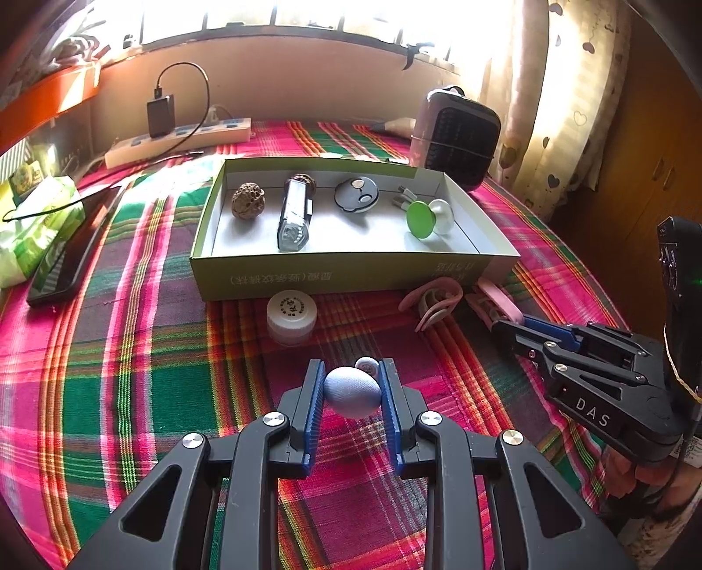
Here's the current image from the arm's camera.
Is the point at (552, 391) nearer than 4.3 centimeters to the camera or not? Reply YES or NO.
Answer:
NO
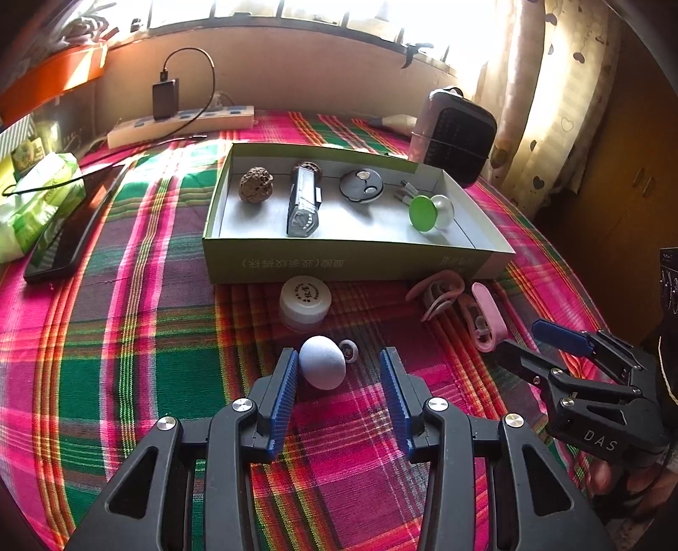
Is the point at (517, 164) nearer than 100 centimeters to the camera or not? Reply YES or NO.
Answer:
YES
